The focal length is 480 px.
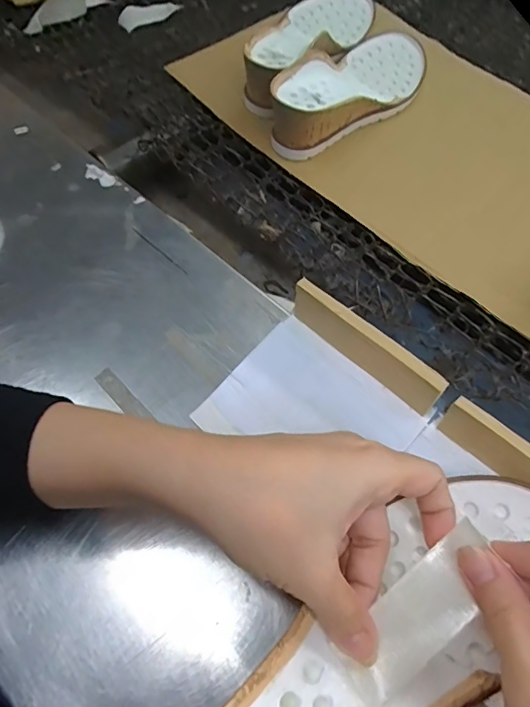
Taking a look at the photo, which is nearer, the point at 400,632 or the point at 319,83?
the point at 400,632

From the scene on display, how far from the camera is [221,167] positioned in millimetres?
464

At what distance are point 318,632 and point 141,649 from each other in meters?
0.09

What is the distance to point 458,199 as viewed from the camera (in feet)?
1.52

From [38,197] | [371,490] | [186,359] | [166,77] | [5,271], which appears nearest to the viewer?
[371,490]

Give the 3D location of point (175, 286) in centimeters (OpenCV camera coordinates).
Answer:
(-6.7, -5.1, 36.4)

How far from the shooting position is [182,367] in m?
0.33

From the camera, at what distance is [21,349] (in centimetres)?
32.9

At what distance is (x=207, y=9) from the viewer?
2.044 ft

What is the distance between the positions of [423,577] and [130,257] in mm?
300

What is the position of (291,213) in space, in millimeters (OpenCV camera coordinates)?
(24, -128, 441)

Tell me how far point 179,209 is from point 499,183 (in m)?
0.32

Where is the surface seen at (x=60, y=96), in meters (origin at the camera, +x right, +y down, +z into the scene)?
(-0.254, -0.318, 0.599)

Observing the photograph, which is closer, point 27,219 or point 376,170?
point 27,219

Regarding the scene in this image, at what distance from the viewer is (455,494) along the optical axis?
0.25 metres

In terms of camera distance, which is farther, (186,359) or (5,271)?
(5,271)

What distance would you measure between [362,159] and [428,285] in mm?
158

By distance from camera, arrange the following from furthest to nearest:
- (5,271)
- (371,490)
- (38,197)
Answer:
(38,197) → (5,271) → (371,490)

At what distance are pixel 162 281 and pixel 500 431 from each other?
0.25m

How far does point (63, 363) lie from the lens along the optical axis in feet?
1.07

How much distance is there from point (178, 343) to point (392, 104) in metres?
0.35

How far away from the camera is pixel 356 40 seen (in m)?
0.55

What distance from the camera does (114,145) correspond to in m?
0.50
